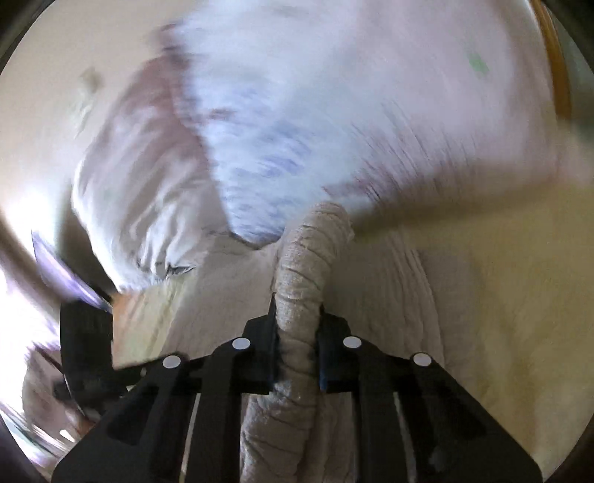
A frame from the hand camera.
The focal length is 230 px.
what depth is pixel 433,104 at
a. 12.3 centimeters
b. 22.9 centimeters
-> a
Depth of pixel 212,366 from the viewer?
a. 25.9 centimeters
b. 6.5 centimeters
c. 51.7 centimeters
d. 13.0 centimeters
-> b
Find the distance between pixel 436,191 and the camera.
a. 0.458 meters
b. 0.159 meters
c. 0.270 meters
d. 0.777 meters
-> b
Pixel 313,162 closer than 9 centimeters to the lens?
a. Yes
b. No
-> b
